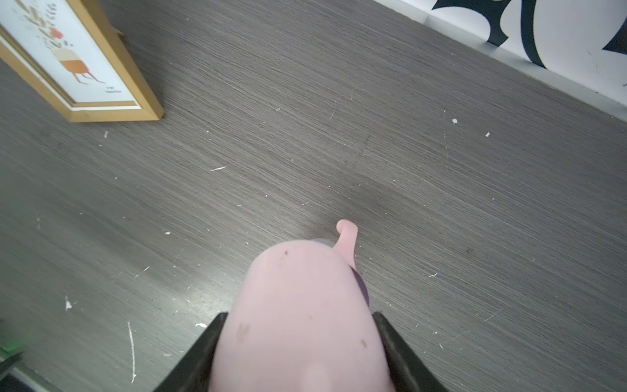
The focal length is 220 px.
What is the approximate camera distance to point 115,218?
33.9 centimetres

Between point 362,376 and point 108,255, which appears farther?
point 108,255

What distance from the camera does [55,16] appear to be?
0.23 metres

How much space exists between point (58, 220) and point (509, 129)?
0.70 meters

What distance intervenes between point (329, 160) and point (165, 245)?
27.4cm

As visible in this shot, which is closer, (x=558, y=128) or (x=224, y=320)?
(x=224, y=320)

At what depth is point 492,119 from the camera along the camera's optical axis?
1.058ft

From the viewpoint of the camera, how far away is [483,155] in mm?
318

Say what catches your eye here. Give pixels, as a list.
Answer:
- pink dome cap (298, 305)

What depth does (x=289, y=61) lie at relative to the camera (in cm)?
34.7

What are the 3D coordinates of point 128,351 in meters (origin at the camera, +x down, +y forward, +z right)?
(0.209, 0.321, -0.254)

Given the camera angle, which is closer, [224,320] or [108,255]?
[224,320]

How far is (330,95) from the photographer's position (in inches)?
13.31

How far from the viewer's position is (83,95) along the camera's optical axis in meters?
0.30

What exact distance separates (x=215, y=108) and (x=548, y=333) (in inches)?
21.91

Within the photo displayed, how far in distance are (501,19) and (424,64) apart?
0.350 feet

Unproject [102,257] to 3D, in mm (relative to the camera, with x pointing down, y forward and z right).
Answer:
(85, 335, -305)

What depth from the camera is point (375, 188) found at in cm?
32.2
